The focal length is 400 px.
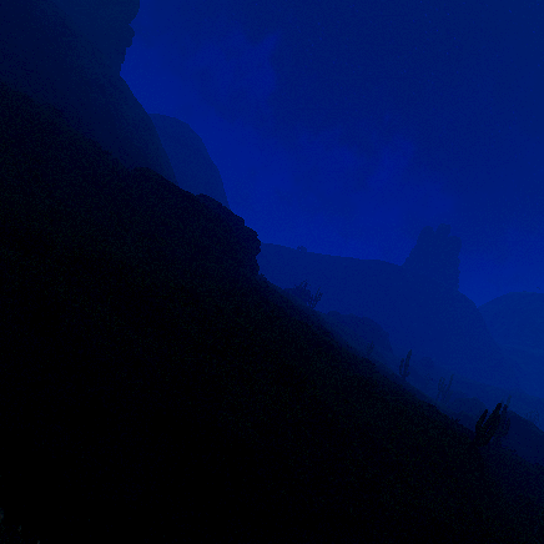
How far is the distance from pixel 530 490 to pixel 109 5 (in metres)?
77.1

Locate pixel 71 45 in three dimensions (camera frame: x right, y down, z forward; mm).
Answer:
(-24782, -28081, 47945)

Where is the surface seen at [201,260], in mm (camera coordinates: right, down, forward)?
(-5113, -948, 28887)

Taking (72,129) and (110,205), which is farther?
(72,129)

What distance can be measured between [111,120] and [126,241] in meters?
33.8

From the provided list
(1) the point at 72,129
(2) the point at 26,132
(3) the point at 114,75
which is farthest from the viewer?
(3) the point at 114,75

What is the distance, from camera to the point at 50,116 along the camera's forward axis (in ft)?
108

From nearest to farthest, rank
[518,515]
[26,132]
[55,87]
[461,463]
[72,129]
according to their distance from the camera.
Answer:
[461,463] < [518,515] < [26,132] < [72,129] < [55,87]

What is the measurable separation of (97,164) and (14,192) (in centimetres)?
1241

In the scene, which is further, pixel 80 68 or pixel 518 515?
pixel 80 68

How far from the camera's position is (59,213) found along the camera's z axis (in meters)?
19.6

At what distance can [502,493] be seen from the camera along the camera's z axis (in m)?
21.6

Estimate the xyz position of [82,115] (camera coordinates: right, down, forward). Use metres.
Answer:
(-21.06, -17.53, 43.65)

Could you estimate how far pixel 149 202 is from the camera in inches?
1263

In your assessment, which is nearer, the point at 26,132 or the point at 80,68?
the point at 26,132

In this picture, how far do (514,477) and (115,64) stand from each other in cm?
7181

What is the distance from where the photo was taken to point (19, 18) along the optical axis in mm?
41810

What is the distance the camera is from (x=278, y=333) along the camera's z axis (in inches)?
900

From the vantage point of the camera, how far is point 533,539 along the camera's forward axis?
51.8ft

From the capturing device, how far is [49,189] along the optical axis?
23.9m

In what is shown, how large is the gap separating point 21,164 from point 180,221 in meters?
12.0

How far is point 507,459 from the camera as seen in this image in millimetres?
29353

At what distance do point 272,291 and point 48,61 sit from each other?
3553 cm
